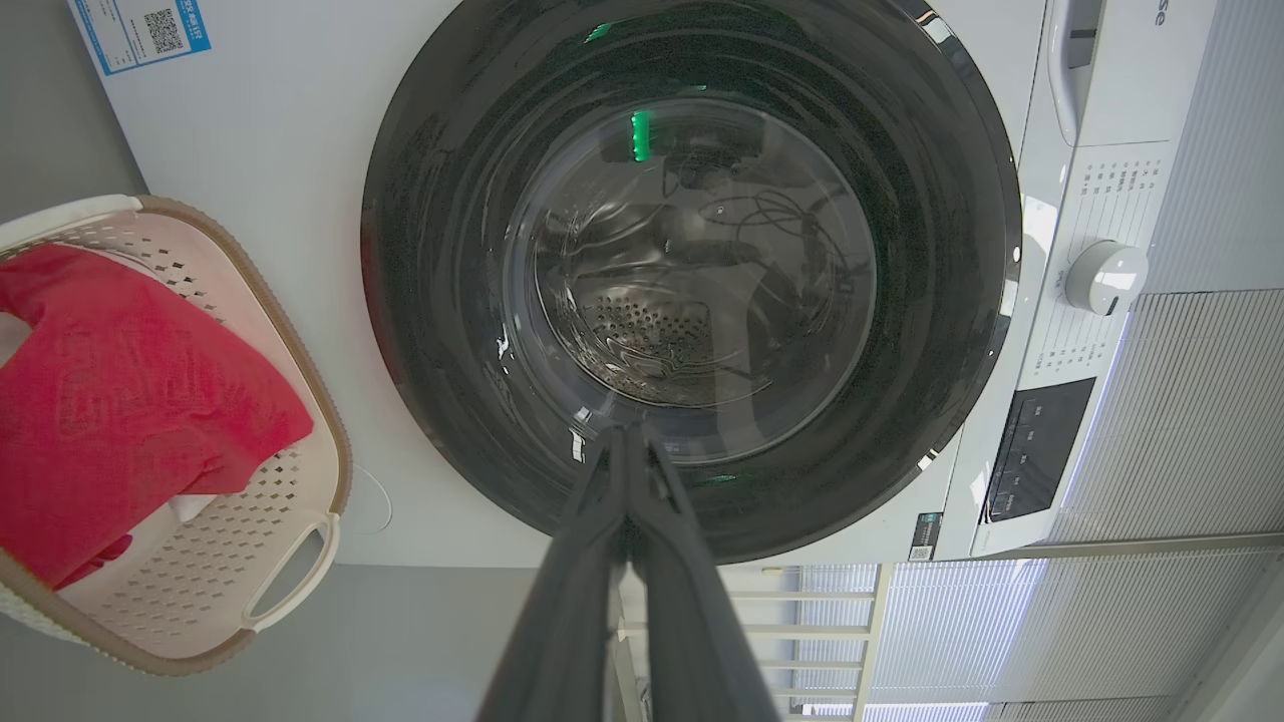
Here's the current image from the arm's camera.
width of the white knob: 4.7 cm.
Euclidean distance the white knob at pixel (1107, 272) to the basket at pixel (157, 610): 69.7 cm.
